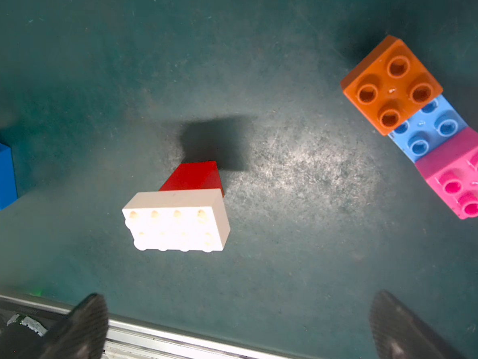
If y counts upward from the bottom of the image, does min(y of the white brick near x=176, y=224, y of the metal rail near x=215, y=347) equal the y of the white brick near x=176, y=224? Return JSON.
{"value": "no"}
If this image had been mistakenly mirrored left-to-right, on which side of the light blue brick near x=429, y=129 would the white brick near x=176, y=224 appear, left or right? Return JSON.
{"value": "right"}
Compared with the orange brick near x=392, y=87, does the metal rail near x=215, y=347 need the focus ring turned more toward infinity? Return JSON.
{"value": "yes"}
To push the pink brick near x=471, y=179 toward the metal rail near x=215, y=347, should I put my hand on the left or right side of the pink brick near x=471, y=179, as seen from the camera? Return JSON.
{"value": "right"}
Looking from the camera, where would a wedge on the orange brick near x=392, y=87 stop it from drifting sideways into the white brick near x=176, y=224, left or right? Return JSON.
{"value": "left"}
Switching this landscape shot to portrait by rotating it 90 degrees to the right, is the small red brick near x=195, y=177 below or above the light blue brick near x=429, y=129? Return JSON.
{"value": "above"}
